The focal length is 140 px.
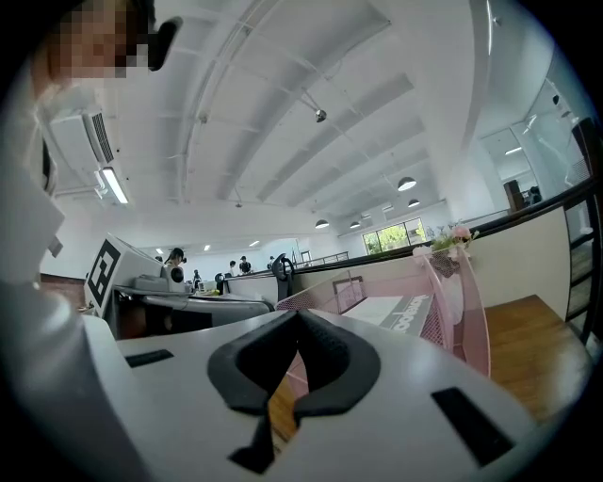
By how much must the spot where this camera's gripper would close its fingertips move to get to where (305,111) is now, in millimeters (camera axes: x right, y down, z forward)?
(123, -2464, 2049)

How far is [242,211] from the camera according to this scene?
463.8cm

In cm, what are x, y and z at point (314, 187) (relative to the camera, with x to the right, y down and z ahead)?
(48.9, -171.9, 459.3)

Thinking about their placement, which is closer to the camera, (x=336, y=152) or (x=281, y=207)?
(x=336, y=152)

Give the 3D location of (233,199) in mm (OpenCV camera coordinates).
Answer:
(-2145, -1295, 4274)

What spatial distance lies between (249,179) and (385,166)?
409.9 centimetres

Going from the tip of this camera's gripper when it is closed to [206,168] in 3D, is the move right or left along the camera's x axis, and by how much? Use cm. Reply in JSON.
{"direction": "left", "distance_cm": 213.0}

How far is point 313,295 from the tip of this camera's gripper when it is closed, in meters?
0.198

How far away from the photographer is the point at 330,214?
241.14 inches

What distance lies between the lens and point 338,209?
19.393ft

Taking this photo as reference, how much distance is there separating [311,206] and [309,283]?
495.9cm

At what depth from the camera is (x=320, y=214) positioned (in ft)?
19.694

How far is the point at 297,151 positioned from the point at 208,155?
2.020 metres

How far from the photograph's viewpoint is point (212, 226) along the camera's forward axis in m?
4.112

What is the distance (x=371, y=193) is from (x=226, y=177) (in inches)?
195.62

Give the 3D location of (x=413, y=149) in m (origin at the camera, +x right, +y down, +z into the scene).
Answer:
(3.223, -2.557, 3.002)

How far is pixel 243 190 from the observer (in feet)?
13.310

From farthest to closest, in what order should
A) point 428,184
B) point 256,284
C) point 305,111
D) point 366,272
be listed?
point 428,184 → point 305,111 → point 256,284 → point 366,272

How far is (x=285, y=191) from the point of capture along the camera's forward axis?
456.0 cm

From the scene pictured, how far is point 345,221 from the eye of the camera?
19.734 ft

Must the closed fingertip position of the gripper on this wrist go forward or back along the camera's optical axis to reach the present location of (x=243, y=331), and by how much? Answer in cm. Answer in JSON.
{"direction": "back", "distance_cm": 4.0}

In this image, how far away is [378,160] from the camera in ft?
11.584

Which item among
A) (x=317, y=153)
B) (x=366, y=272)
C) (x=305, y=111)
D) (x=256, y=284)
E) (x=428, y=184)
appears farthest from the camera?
(x=428, y=184)

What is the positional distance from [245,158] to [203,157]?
0.922 m

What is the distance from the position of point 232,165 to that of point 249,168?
17.04 inches

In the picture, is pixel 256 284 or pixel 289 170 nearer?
pixel 256 284
